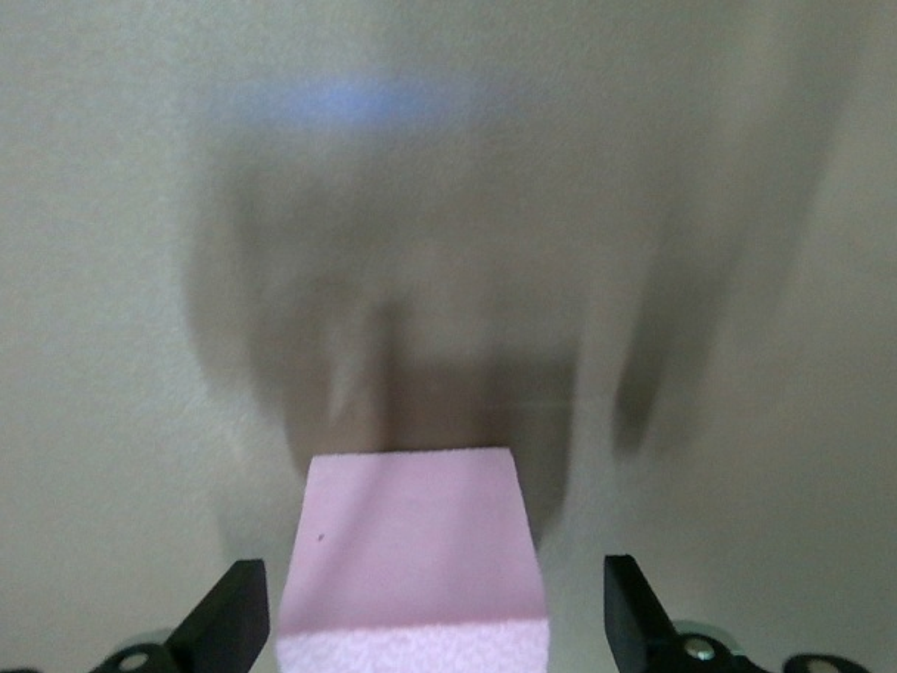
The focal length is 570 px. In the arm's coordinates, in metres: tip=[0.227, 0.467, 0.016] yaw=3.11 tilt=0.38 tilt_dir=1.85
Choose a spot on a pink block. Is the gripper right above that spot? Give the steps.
Pink block: pixel (413, 568)
Going straight down, the gripper lands at: (433, 519)
Error right in the picture ≈ -0.006 m
Error up in the picture ≈ 0.028 m (as if seen from straight overhead; perspective puts the point's pixel below the landing spot)
Picture right, in the arm's axes = (cos(yaw), sin(yaw)) = (cos(3.11), sin(3.11)) = (-1.000, 0.032)
Picture up, in the arm's axes = (-sin(yaw), cos(yaw)) = (-0.032, -1.000)
Move = error right · picture right + error up · picture up = -0.006 · (-1.000, 0.032) + 0.028 · (-0.032, -1.000) = (0.005, -0.028) m
Target = tip + move = (0.227, 0.467) + (0.005, -0.028) = (0.232, 0.439) m
Length of the move = √(0.005² + (-0.028)²) = 0.028 m
Lined up (within 0.02 m)? 0.028 ≥ 0.02, so no
